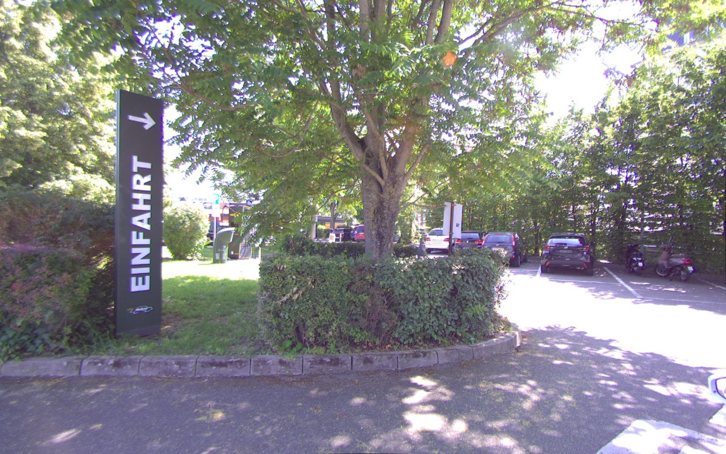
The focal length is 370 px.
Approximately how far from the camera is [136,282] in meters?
4.54

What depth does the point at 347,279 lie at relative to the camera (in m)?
4.00

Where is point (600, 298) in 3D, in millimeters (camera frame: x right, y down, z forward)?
(5465, 1539, 8671)

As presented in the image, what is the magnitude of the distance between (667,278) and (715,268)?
2319mm

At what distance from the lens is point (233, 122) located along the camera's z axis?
4.18m

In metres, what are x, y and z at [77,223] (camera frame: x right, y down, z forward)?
(-3.44, -0.08, 4.45)

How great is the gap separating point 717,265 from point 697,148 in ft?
13.6

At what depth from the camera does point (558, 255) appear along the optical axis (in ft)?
44.8

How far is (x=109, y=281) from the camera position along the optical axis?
4.56m

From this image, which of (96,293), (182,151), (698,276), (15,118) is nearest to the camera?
(96,293)

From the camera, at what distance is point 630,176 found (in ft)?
52.4

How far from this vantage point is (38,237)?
4.05m

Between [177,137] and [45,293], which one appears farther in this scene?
[177,137]

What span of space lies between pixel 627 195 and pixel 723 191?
8.69ft

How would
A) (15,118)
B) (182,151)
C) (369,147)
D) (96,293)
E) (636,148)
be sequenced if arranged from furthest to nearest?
(636,148)
(15,118)
(182,151)
(369,147)
(96,293)

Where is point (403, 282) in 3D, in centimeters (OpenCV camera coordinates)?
(43, 58, 425)

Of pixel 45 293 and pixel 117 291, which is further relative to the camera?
pixel 117 291

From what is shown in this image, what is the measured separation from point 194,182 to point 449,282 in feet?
21.1

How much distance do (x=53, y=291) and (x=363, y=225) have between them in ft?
14.2

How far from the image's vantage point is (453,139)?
5.37m

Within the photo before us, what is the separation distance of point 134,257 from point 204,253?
12.9 metres

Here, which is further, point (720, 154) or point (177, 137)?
point (720, 154)

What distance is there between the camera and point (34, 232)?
13.5 ft
